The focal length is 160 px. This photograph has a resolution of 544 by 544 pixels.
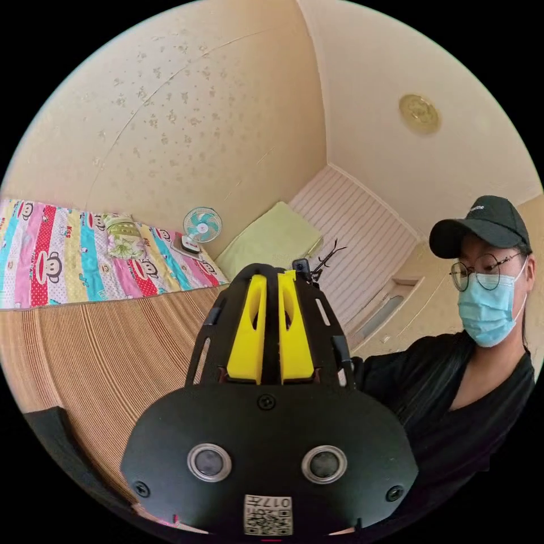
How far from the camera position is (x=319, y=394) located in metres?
0.05

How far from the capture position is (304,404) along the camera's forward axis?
0.148ft
